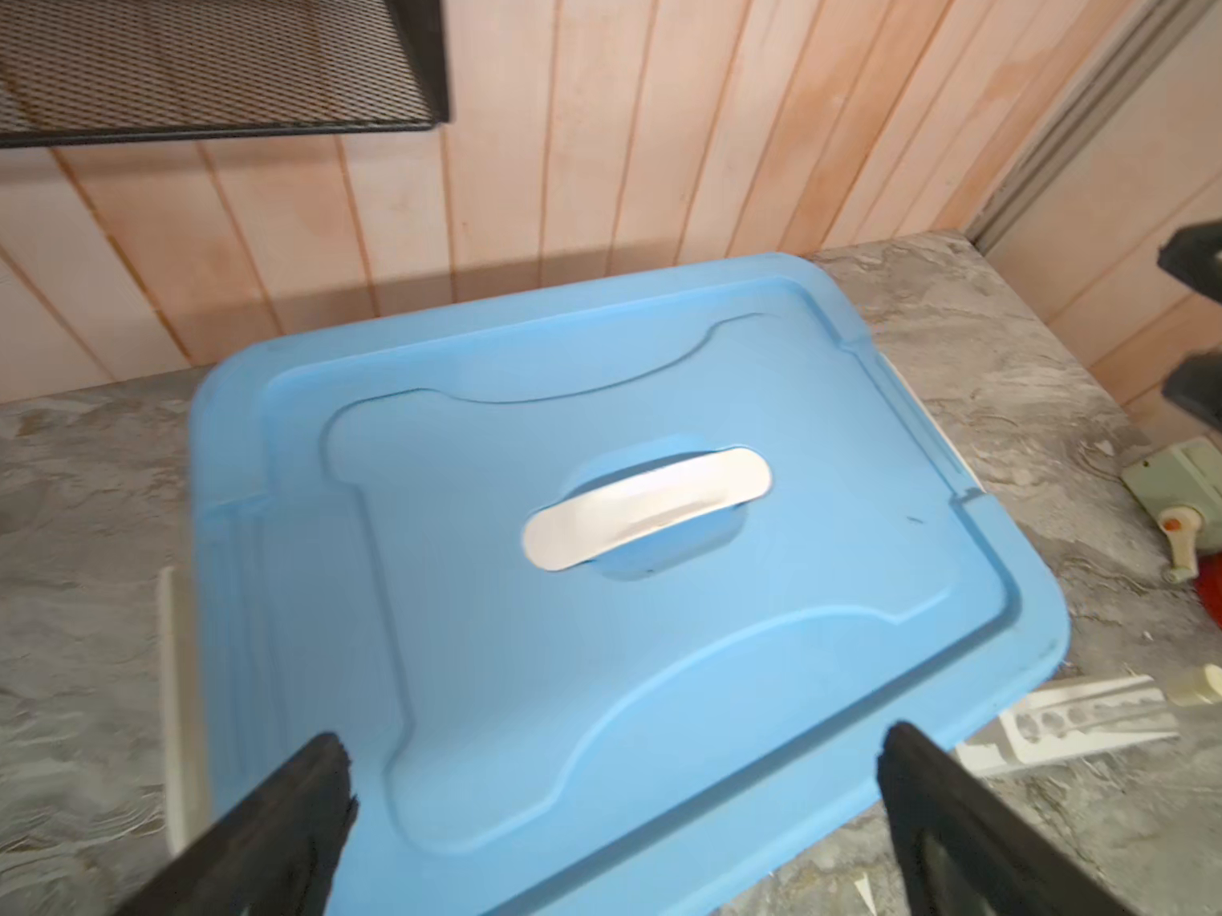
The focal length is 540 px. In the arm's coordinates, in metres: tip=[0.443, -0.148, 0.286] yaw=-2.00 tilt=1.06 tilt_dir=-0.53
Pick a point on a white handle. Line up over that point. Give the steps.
White handle: at (656, 500)
Going straight down, the gripper lands at: (557, 796)
Gap right in the image ≈ 0.037 m
Gap up in the image ≈ 0.099 m
Image right, in the arm's axes = (cos(yaw), sin(yaw)) = (cos(-2.00), sin(-2.00)) = (-0.416, -0.909)
Image up, in the arm's axes = (-sin(yaw), cos(yaw)) = (0.909, -0.416)
Move = gap right × image right + gap up × image up = 0.037 × (-0.416, -0.909) + 0.099 × (0.909, -0.416) = (0.075, -0.075) m
Target = tip + move = (0.443, -0.148) + (0.075, -0.075) = (0.518, -0.223) m
Length of the move = √(0.075² + (-0.075)²) = 0.106 m
Already lined up (within 0.02 m)? 0.106 ≥ 0.02, so no
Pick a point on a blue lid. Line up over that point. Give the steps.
Blue lid: at (614, 727)
Going straight down, the gripper lands at: (557, 796)
Gap right in the image ≈ 0.019 m
Gap up in the image ≈ 0.019 m
Image right, in the arm's axes = (cos(yaw), sin(yaw)) = (cos(-2.00), sin(-2.00)) = (-0.416, -0.909)
Image up, in the arm's axes = (-sin(yaw), cos(yaw)) = (0.909, -0.416)
Move = gap right × image right + gap up × image up = 0.019 × (-0.416, -0.909) + 0.019 × (0.909, -0.416) = (0.009, -0.025) m
Target = tip + move = (0.443, -0.148) + (0.009, -0.025) = (0.452, -0.173) m
Length of the move = √(0.009² + (-0.025)²) = 0.027 m
Already lined up (within 0.02 m)? 0.027 ≥ 0.02, so no
